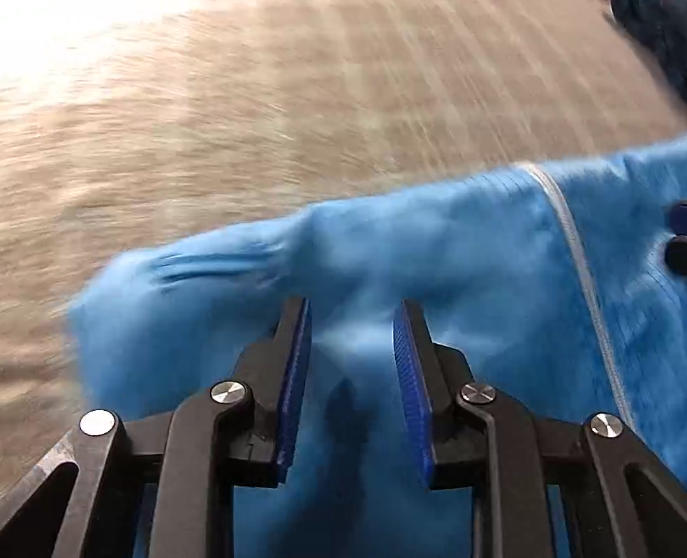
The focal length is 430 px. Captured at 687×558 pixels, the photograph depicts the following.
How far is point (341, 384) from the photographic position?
127 mm

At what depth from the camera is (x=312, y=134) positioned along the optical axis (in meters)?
0.18

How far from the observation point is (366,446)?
0.12 m

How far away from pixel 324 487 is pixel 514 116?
0.21 m

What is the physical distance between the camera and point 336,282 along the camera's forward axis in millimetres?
135

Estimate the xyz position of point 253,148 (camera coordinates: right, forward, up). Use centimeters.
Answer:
(-3.8, 17.4, 5.4)

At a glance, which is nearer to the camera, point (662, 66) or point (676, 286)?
point (676, 286)

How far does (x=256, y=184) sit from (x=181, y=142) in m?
0.04

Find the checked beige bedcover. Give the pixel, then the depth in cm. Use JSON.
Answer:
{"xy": [205, 76], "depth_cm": 18.6}

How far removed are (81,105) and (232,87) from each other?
77 mm

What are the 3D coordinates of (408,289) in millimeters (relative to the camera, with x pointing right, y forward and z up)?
(21, 139, -4)

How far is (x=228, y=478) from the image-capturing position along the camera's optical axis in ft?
0.23

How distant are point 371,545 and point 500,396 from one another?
0.06 metres

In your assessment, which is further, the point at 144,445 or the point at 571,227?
the point at 571,227

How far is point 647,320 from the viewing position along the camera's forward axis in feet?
0.48

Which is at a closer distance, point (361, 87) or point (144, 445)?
point (144, 445)

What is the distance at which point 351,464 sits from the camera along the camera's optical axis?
0.384 ft

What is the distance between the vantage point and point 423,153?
0.19 m

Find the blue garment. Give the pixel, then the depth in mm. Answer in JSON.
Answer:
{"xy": [415, 265], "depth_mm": 141}
